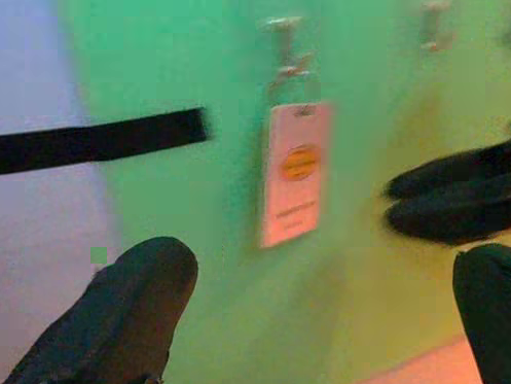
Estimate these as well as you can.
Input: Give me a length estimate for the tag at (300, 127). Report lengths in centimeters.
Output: About 8.6 cm.
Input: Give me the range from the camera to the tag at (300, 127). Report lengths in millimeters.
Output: 240 mm from the camera.
